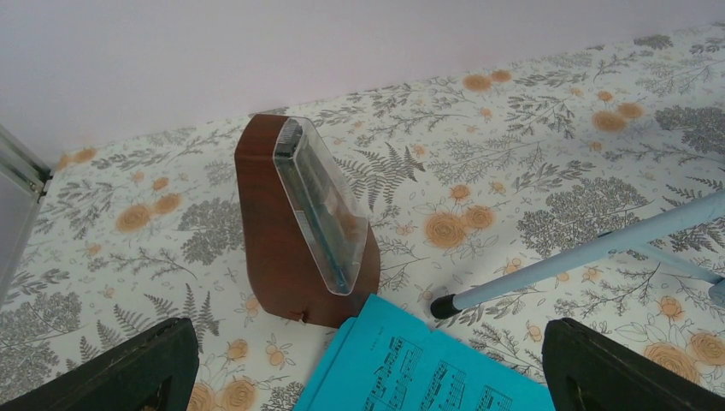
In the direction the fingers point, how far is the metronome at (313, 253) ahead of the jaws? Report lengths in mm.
151 mm.
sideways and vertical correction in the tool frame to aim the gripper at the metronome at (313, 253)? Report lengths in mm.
Left by 40 mm and down by 70 mm.
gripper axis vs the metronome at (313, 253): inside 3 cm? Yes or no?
No.
